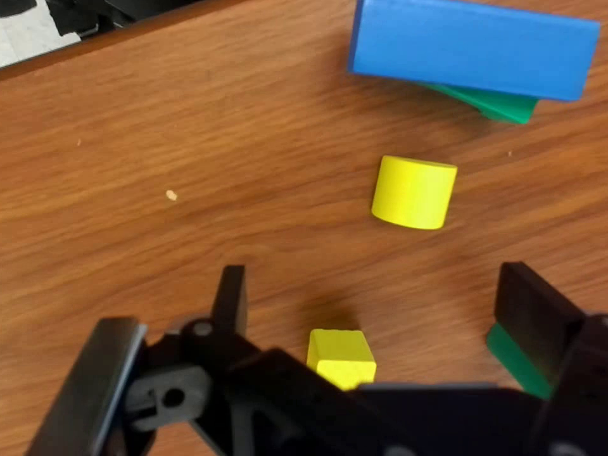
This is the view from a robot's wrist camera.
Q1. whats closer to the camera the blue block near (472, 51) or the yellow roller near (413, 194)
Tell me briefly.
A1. The closer one is the blue block.

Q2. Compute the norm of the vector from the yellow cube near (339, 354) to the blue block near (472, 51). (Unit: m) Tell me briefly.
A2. Around 0.139 m.

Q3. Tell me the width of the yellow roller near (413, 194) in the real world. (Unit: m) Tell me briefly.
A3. 0.034 m wide.

